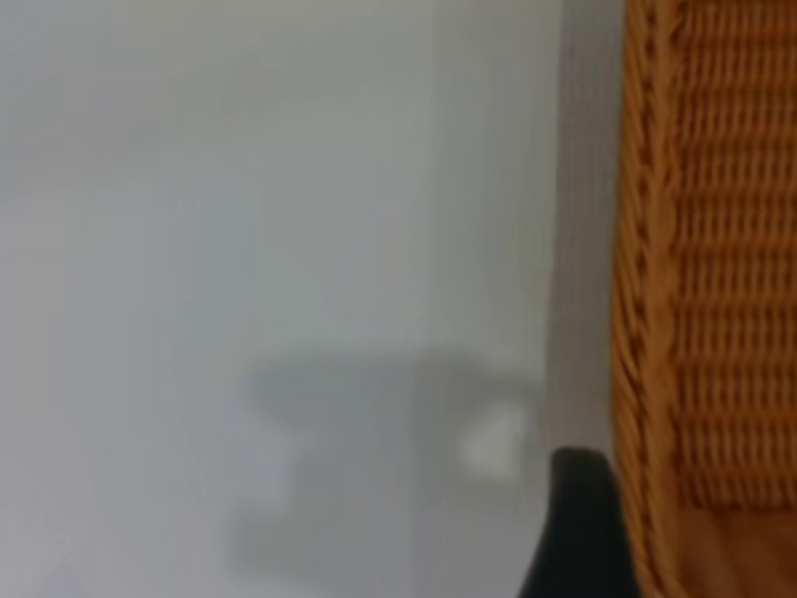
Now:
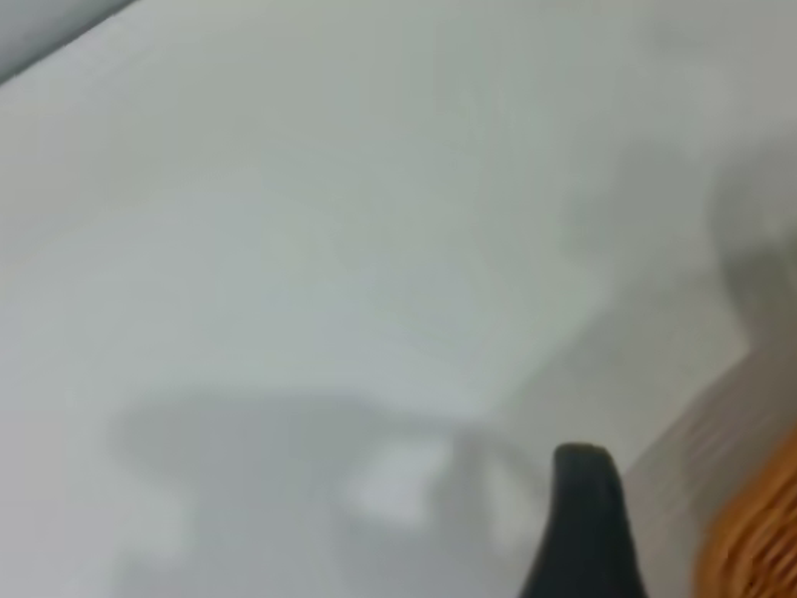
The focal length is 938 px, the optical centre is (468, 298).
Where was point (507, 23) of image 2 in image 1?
out of view
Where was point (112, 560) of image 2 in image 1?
[263, 191]
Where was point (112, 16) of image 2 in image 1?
out of view
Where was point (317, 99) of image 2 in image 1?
out of view
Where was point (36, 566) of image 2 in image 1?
[204, 173]
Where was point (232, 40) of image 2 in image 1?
out of view
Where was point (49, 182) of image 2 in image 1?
out of view
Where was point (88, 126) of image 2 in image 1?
out of view
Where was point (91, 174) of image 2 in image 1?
out of view
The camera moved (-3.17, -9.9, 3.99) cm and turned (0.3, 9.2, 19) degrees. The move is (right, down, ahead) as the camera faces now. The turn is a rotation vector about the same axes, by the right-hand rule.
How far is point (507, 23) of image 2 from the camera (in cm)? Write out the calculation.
Same point in image 1: out of view, so can't triangulate
Depth by eye: about 41.4 cm
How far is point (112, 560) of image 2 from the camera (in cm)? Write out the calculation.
Same point in image 1: (263, 191)
Lens distortion: small
With the camera's turn undone = (263, 191) rotated by (-0.3, -9.2, -19) degrees = (76, 292)
Parallax in y = 292 - 560 = -268 px
Pixels from centre = 292 - 298 = -6 px
Depth = (focal length * move down - pixels from centre * move ahead) / parallax = (938 * (-9.9) - (-6) * 3.99) / (-268) = (-9286.2 - (-23.94)) / (-268) = -9262.26 / (-268) = 34.6 cm
